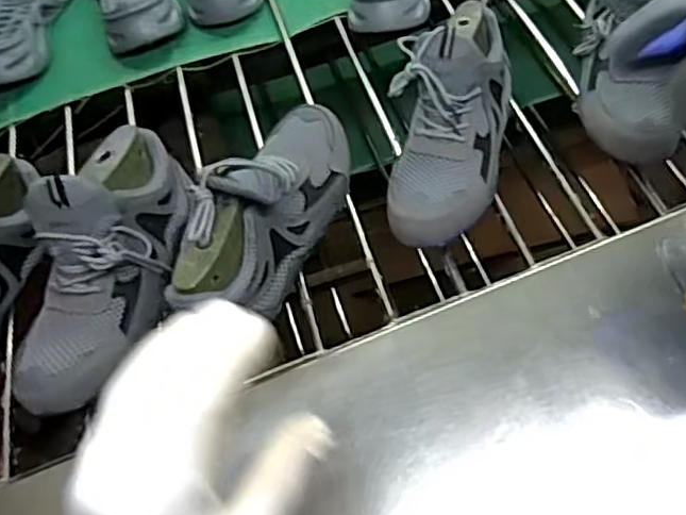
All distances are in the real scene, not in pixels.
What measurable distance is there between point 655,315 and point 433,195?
21.6 cm

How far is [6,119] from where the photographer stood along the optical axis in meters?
0.862

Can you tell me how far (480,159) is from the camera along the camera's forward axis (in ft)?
2.060

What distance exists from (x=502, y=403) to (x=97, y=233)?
0.371m

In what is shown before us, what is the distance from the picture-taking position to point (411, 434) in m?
0.531

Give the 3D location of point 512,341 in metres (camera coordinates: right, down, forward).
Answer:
(0.140, 0.066, 0.541)

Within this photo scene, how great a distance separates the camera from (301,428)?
356 mm

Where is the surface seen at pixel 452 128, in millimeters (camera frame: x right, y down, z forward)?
(107, -124, 623)

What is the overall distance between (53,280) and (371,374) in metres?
0.289

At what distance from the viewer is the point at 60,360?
1.956 ft

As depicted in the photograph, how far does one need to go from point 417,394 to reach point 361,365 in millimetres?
52

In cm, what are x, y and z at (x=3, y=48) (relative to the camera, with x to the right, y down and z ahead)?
(-40.7, -26.0, 86.5)

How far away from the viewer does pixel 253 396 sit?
1.938 feet

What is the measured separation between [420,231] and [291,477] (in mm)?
307

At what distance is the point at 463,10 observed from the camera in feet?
2.201

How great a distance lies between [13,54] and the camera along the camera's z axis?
0.869 m

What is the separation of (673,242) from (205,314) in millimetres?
401

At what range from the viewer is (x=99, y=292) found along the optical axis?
62.7 centimetres
